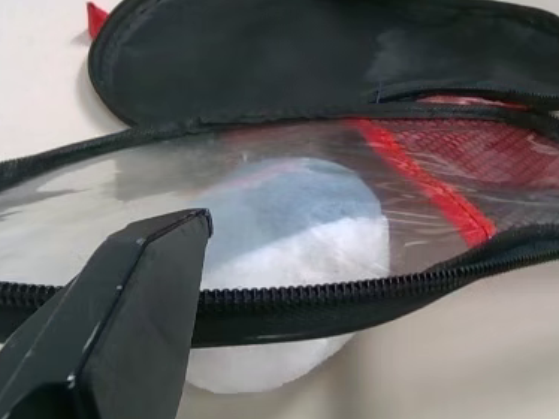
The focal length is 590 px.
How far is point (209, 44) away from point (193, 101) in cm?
5.6

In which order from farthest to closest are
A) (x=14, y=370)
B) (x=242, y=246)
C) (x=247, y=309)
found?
(x=242, y=246)
(x=247, y=309)
(x=14, y=370)

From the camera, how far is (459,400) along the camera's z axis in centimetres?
19.2

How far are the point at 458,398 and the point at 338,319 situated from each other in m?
0.10

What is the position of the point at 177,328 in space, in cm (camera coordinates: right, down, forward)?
(-1.4, 1.7, 8.8)

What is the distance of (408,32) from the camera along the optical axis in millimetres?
340

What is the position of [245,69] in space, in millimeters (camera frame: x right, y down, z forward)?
(-18, -79, 335)

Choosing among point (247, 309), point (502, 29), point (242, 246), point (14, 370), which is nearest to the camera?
point (14, 370)

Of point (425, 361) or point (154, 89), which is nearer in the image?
point (425, 361)

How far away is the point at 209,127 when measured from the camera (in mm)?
260

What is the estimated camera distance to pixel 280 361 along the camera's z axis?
18.7cm

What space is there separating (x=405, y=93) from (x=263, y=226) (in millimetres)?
155

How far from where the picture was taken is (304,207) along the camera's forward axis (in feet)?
0.59

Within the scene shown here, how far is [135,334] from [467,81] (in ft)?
0.87

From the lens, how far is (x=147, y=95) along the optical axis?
1.070 feet

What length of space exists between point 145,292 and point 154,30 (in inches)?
12.75

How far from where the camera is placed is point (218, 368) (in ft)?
0.59

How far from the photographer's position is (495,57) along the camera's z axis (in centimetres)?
31.1

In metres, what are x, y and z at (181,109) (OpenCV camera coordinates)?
(-0.050, -0.052, 0.313)

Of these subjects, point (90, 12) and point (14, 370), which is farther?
point (90, 12)

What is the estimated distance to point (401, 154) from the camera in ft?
0.79

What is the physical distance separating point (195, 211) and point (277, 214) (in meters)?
0.07
